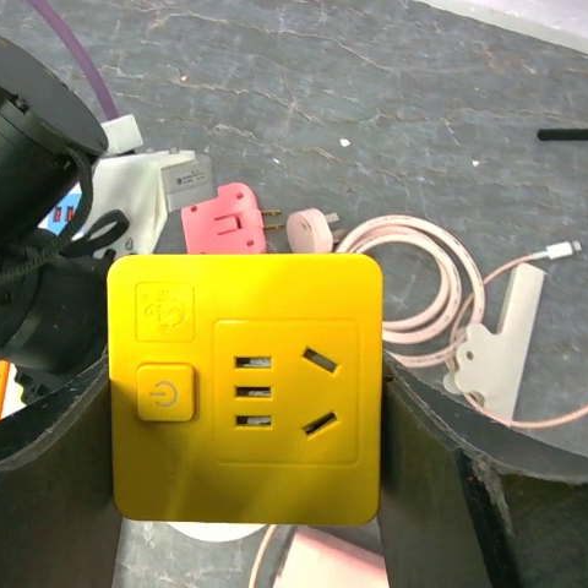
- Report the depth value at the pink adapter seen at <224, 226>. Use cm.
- 39.0 cm
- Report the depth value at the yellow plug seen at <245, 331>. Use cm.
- 11.2 cm
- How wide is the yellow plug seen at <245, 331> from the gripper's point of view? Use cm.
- 5.7 cm
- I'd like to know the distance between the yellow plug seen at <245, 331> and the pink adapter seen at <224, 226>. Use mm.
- 285 mm
